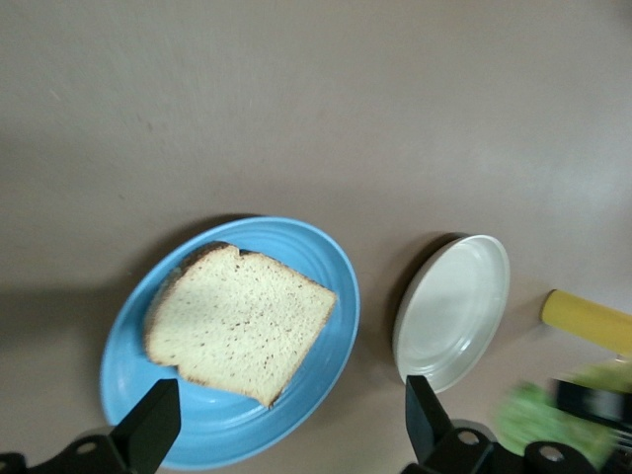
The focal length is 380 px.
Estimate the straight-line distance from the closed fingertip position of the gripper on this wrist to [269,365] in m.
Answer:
0.14

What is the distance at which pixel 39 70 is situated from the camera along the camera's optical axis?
0.629 feet

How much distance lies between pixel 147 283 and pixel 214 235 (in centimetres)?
5.1

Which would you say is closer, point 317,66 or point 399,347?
point 317,66

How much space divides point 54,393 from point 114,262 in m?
0.09

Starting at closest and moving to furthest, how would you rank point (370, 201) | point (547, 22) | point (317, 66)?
point (317, 66)
point (370, 201)
point (547, 22)

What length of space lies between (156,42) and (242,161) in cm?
8.6

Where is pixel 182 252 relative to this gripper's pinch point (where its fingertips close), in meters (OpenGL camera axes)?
(-0.075, 0.055, -0.073)

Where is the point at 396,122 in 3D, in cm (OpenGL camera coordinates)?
(6.9, 10.6, -34.2)

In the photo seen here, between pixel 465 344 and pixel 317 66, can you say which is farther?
pixel 465 344

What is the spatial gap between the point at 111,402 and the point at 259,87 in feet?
0.74

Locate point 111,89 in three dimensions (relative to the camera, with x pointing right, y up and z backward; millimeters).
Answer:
(-116, 85, -211)

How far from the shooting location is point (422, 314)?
1.448 ft

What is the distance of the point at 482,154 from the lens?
432 mm

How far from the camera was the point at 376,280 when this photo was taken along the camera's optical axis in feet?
1.27

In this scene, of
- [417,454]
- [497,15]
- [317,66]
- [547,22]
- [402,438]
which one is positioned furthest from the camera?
[402,438]

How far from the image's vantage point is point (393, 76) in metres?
0.33

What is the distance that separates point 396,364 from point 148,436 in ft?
1.09

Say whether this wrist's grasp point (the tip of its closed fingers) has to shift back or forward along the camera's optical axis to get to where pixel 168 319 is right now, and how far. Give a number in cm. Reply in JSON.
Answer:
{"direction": "forward", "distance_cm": 8.5}

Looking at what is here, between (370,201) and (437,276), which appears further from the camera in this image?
(437,276)

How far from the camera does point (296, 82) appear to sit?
27.5 cm

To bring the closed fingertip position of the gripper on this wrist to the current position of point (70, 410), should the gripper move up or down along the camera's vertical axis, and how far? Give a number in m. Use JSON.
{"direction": "down", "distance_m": 0.048}

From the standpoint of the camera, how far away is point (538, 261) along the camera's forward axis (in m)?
0.60

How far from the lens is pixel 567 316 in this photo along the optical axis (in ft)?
2.02

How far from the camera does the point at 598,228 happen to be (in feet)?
2.36

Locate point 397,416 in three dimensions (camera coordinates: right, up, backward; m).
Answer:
(0.099, -0.222, -0.482)

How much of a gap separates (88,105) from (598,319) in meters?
0.69
